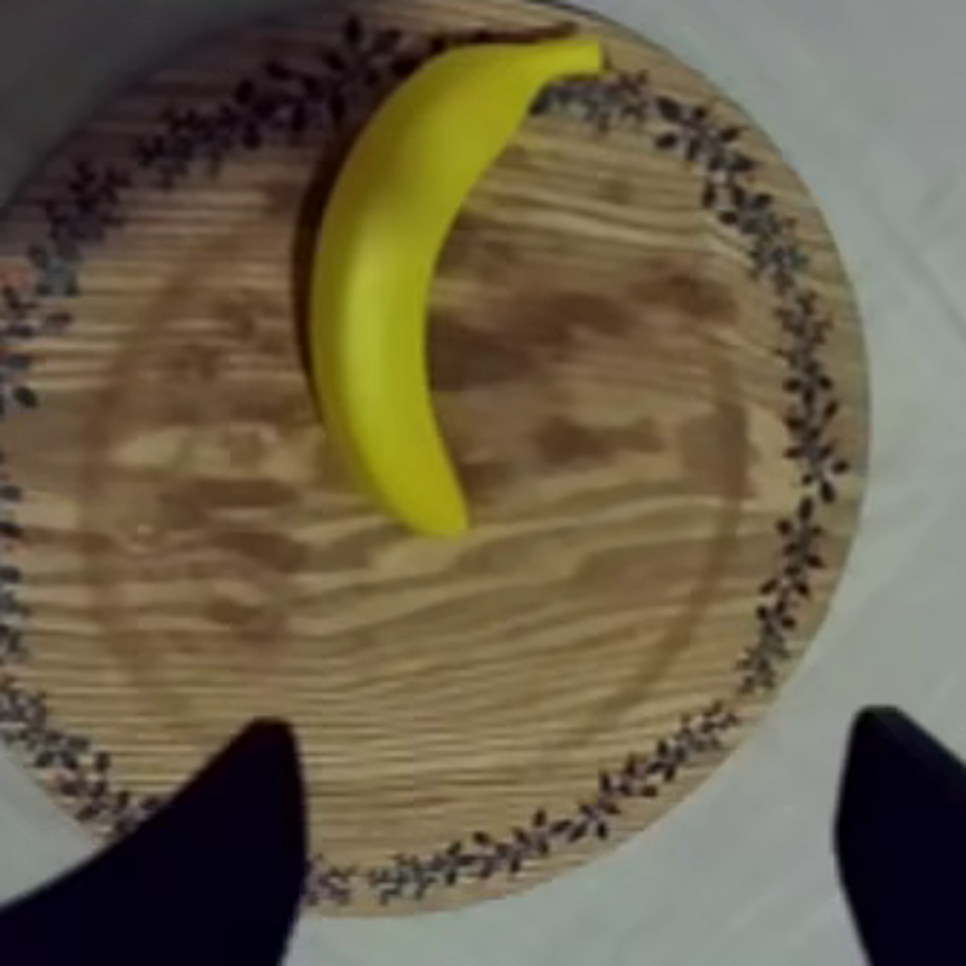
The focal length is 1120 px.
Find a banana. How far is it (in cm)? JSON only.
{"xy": [389, 288], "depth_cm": 29.3}
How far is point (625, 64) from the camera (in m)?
0.326
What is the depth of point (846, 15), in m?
0.363
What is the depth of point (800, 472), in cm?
39.4
